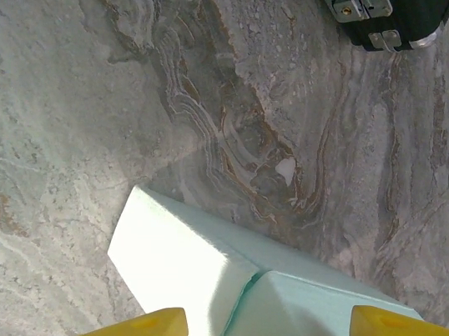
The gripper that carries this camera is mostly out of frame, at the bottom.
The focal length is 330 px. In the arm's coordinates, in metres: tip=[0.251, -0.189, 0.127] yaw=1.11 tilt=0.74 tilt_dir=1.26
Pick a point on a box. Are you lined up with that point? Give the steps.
Box: at (240, 291)
Where the gripper would land, going straight down: (247, 309)
Offset right in the image ≈ 0.003 m
Offset up in the image ≈ 0.001 m
Image right, in the arm's axes = (cos(yaw), sin(yaw)) = (cos(1.11), sin(1.11)) = (0.445, 0.896)
Image up, in the arm's axes = (-sin(yaw), cos(yaw)) = (-0.896, 0.445)
Move = offset right · image right + offset up · image up = 0.003 · (0.445, 0.896) + 0.001 · (-0.896, 0.445) = (0.000, 0.003) m
Goal = tip + move = (0.251, -0.189) + (0.000, 0.003) = (0.251, -0.186) m
Length of the move = √(0.000² + 0.003²) = 0.003 m
Lined up (within 0.02 m)? 0.003 < 0.02, so yes
